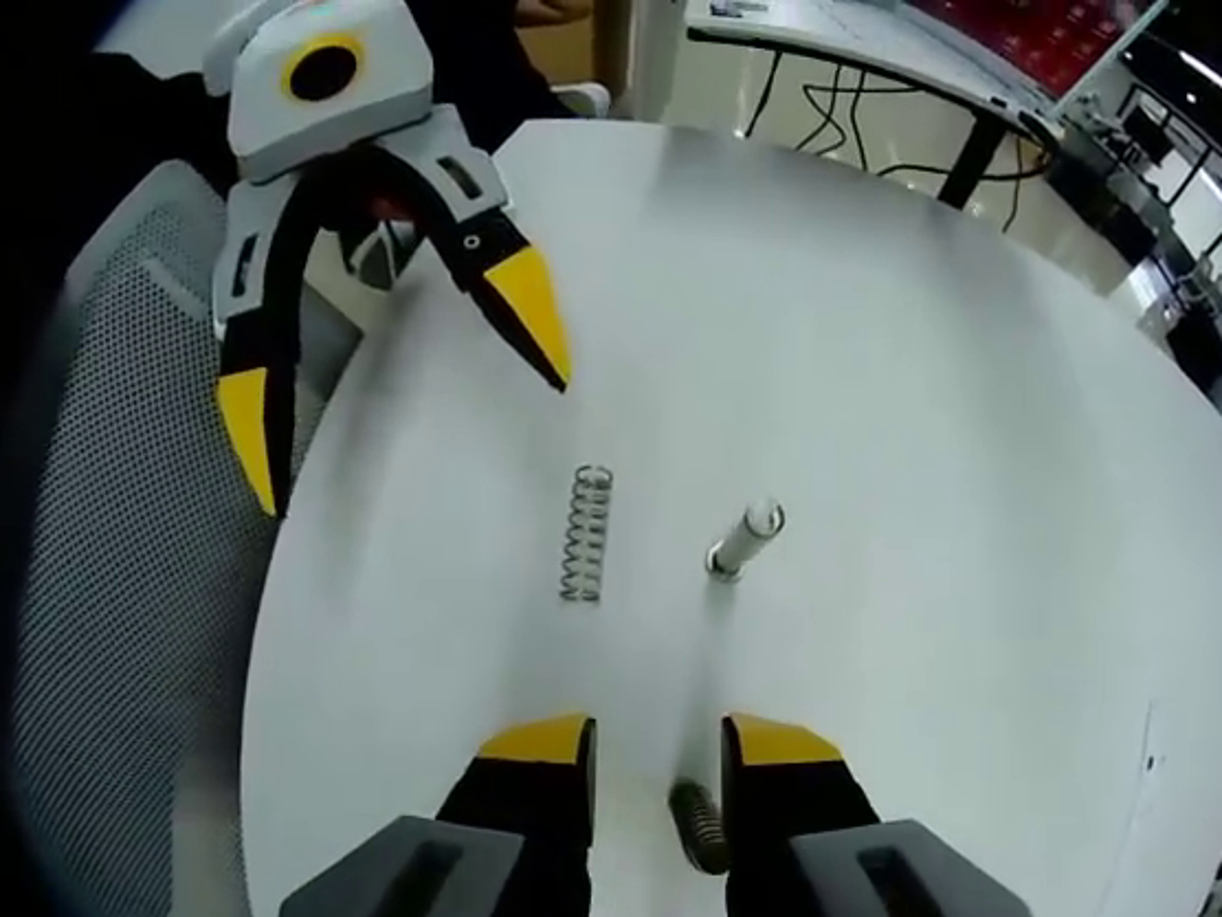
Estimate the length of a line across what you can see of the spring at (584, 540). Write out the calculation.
Physical size ≈ 5.5 cm
Edge pixels: (578, 598), (593, 467)
Size in pixels = sqrt((593 - 578)^2 + (598 - 467)^2) = 132 px
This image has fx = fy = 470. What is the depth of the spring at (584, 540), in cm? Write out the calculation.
Depth = focal length * physical size / size in pixels = 470 * 5.5 / 132 = 19.6 cm
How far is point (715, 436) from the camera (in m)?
0.203
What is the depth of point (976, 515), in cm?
19.7
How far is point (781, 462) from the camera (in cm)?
20.0
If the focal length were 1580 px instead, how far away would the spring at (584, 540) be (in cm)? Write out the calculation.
Depth = focal length * physical size / size in pixels = 1580 * 5.5 / 132 = 65.8 cm
